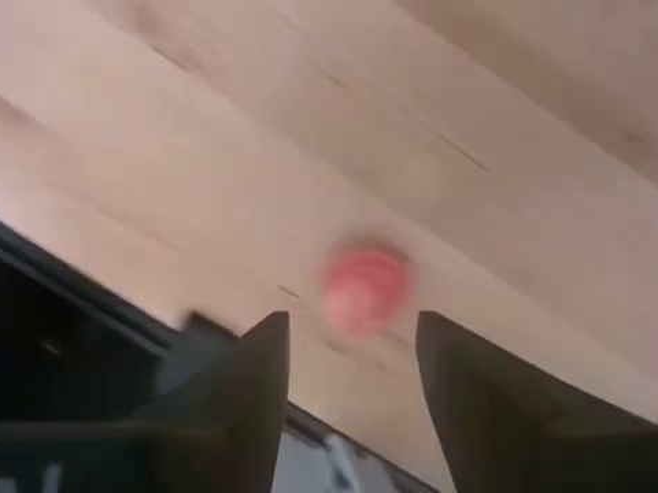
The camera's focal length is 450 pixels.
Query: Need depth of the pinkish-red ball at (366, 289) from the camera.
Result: 15.1 cm
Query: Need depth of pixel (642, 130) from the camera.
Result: 12.1 cm
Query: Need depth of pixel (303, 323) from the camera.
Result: 18.1 cm
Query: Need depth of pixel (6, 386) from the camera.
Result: 23.0 cm
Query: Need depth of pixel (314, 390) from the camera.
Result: 19.6 cm
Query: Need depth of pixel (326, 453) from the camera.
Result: 20.1 cm
